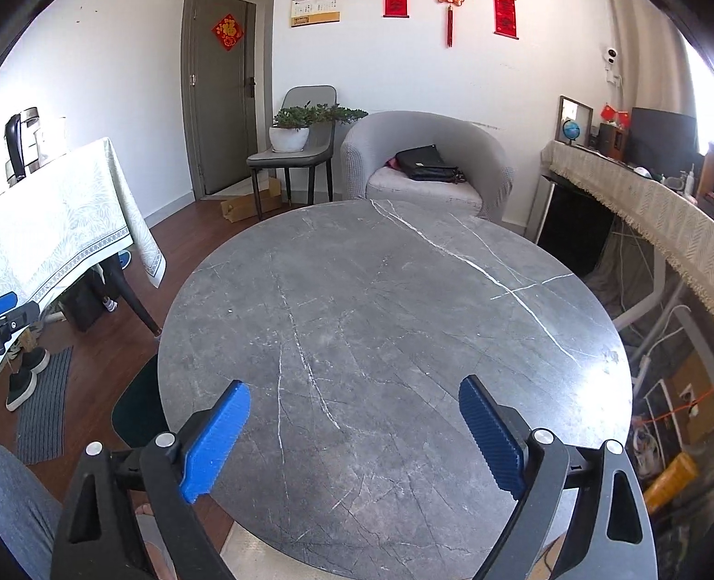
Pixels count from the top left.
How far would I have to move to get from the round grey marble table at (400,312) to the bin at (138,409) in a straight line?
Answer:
Approximately 0.553 metres
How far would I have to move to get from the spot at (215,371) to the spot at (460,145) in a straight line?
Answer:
Approximately 1.452 metres
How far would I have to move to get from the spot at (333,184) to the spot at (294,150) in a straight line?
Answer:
Approximately 0.416 metres
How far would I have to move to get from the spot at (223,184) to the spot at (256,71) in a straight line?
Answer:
Approximately 1.251 metres
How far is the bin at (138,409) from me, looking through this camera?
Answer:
Approximately 0.406 metres
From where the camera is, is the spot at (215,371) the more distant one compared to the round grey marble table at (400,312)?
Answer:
No
